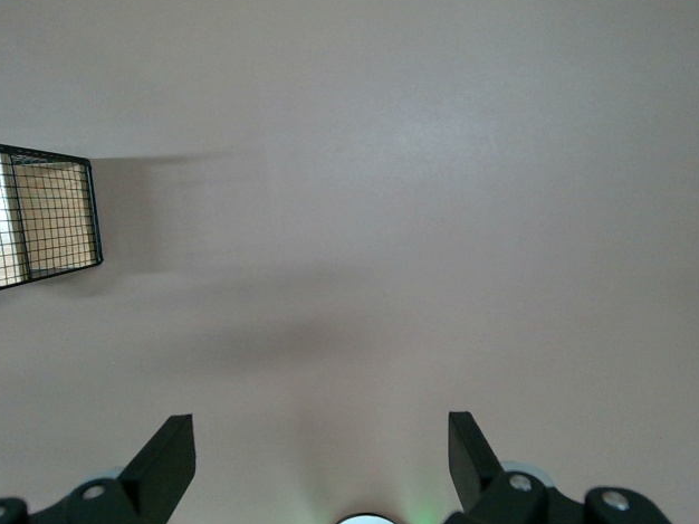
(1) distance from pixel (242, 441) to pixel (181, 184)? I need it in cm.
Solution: About 41.8 centimetres.
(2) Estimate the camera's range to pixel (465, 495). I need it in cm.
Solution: I'd estimate 12.9 centimetres.
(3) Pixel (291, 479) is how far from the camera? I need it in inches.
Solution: 27.8 inches, roughly.
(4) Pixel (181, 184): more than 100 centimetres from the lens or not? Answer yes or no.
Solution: No.
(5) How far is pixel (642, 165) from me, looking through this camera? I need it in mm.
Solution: 613 millimetres or so.
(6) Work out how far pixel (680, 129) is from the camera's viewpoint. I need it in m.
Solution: Around 0.603 metres.
